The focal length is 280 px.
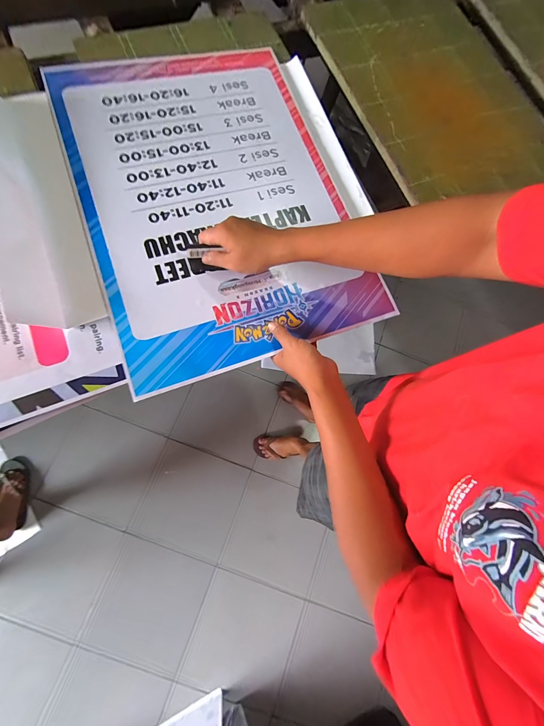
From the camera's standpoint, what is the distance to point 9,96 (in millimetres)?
476

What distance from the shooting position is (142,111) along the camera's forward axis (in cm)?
49.5

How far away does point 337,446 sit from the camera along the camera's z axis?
34.9 cm

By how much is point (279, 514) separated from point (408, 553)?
3.561ft

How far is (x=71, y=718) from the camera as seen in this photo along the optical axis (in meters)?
0.96

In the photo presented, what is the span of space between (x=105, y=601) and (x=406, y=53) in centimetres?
204.5

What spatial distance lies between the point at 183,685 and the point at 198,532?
510 millimetres

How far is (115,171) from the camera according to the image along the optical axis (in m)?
0.46

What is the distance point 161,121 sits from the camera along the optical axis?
1.626 ft

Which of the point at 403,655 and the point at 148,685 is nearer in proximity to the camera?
the point at 403,655

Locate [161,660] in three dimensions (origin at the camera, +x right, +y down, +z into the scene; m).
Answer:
(-0.432, 1.165, 1.098)

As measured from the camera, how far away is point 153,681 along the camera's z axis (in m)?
1.05

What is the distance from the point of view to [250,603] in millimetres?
1439

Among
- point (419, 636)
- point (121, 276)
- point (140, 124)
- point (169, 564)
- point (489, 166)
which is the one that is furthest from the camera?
point (169, 564)

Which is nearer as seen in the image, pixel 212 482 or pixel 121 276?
pixel 121 276

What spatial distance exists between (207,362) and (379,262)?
0.879 feet

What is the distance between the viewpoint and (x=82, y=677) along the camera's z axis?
100.6 cm

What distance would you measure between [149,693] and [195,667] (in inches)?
6.63

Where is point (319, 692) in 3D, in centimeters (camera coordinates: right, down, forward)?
(20.8, 144.4, 123.0)

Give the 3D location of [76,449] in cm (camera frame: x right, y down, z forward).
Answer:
(-80.0, 35.5, 114.8)

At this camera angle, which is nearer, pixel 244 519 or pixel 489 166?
pixel 489 166

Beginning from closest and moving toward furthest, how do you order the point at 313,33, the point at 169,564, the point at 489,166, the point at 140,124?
1. the point at 140,124
2. the point at 489,166
3. the point at 313,33
4. the point at 169,564

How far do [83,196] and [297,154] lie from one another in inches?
14.79
